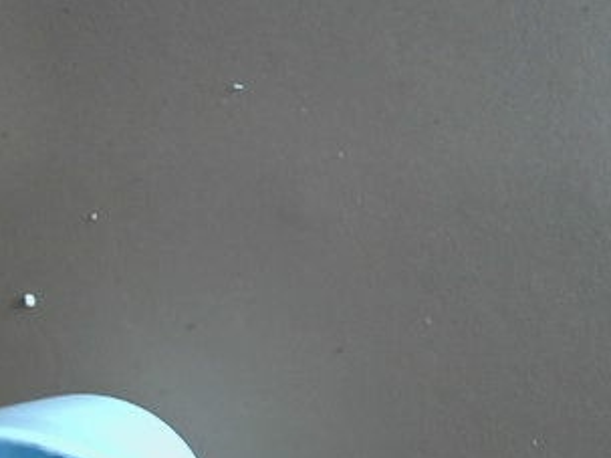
The estimated depth of the spot at pixel x=436, y=140 from the camera is 0.207 meters.
A straight line from the spot at pixel x=420, y=184 to the spot at pixel x=466, y=170 would be 0.011 meters long.
In this image, the depth of the spot at pixel x=33, y=35 is roughly 0.202 meters.
Measured from the camera, the spot at pixel x=228, y=295 is 0.205 meters away.
The spot at pixel x=275, y=11 has a depth from the camera of 0.205 meters.
